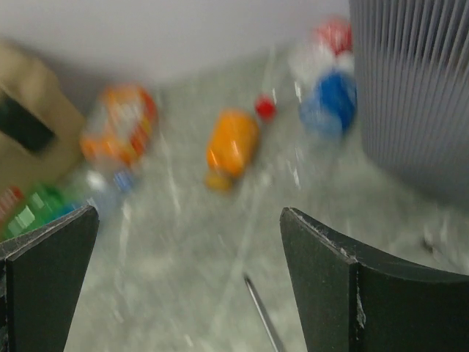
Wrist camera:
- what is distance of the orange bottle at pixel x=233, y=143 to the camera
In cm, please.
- Depth: 46.4 cm.
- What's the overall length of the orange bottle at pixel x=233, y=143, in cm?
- Around 12.9 cm, longest side.
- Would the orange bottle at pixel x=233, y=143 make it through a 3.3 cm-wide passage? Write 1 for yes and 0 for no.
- 0
